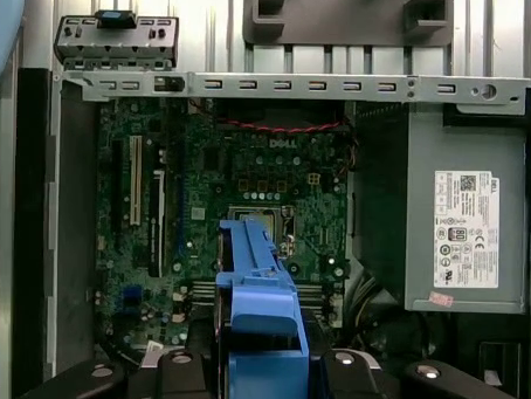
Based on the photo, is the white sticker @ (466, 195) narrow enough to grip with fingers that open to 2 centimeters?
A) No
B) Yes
A
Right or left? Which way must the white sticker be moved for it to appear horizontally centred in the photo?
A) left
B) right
A
